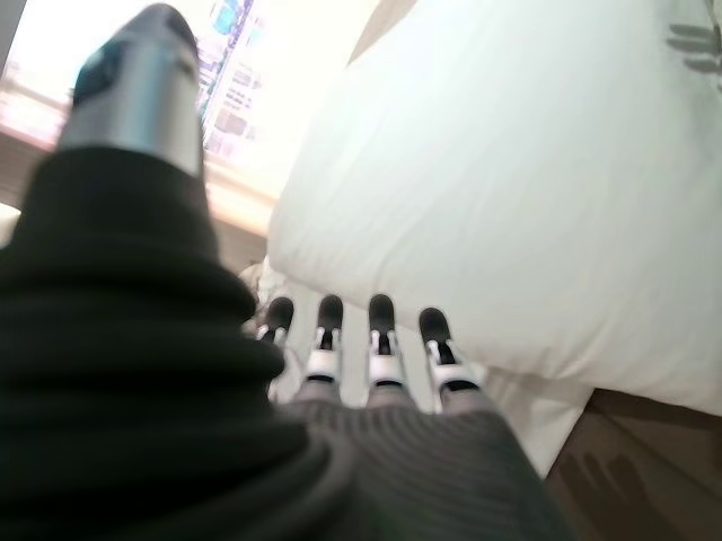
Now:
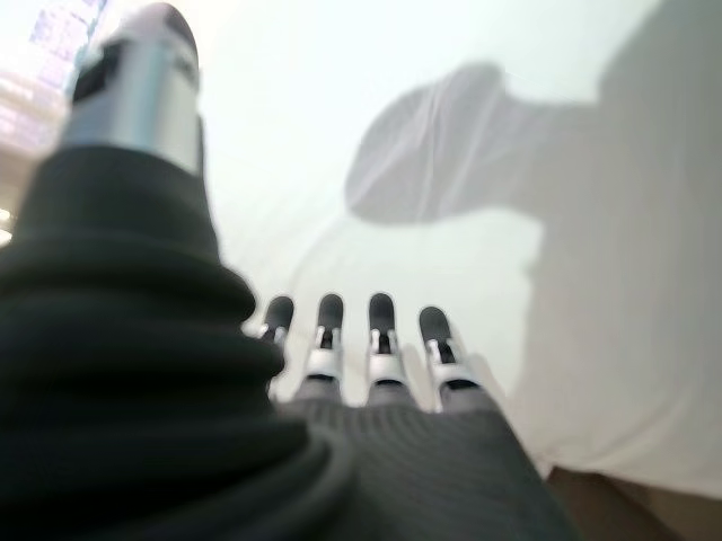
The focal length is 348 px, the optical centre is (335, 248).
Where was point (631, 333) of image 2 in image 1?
[595, 311]
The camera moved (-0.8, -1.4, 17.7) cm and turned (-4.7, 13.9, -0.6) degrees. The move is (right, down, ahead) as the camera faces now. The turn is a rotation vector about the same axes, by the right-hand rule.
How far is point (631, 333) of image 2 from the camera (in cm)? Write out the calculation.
In image 1: (595, 311)
Lens distortion: too large to triangulate
Depth by eye: about 18.4 cm
